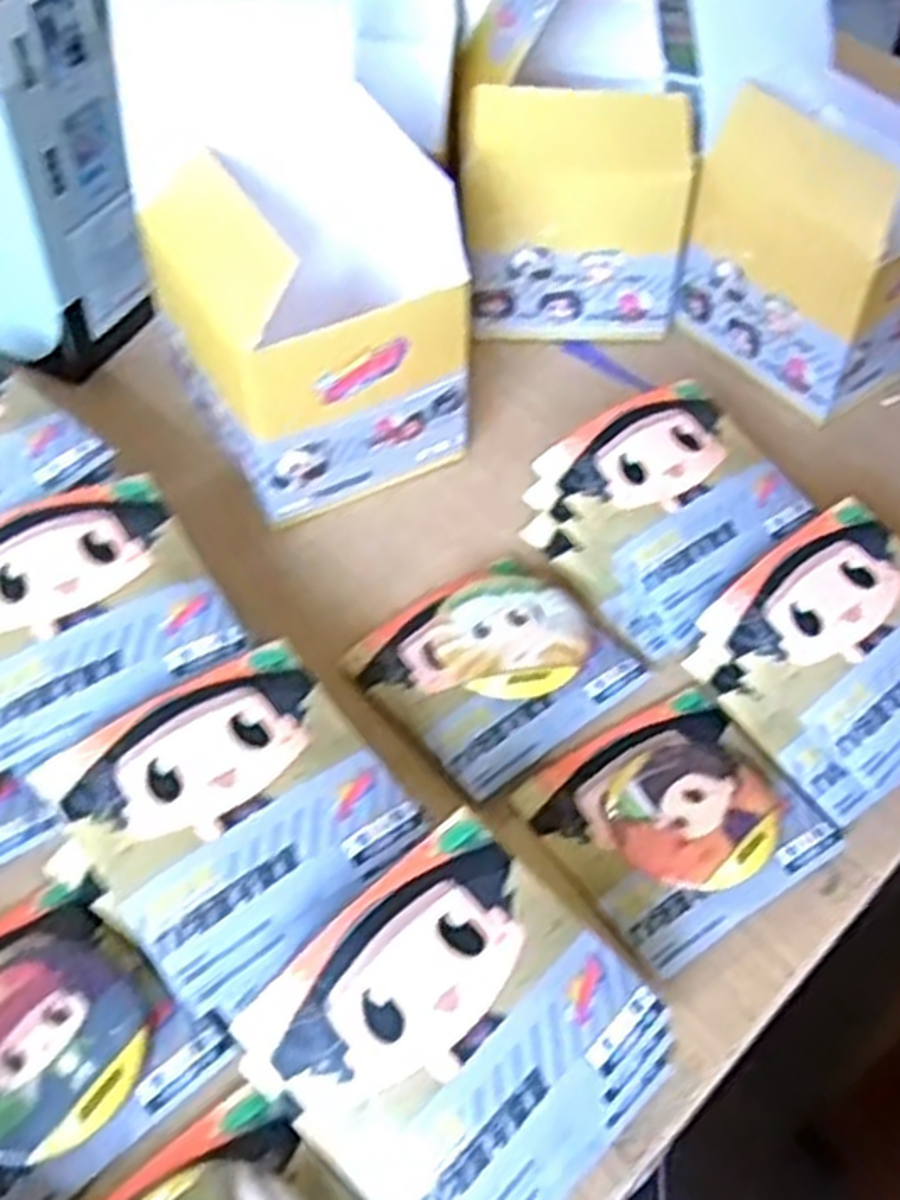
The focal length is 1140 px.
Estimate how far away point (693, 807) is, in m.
0.376
